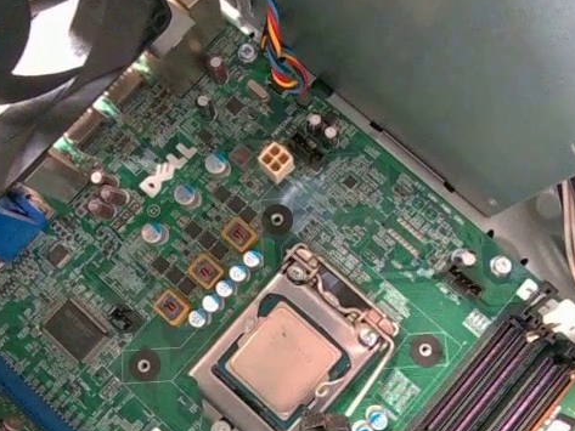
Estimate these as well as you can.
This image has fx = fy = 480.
[request] Estimate the distance between the camera and point (x=570, y=72). Report lengths in centimetres.
[reply] 10.8 cm.
[request] Compute the depth of point (x=193, y=204) in camera coordinates. Report lengths in centimetres.
[reply] 19.0 cm.
[request] Is it more than 40 cm from the camera to point (x=168, y=73)? (yes/no)
[reply] No.
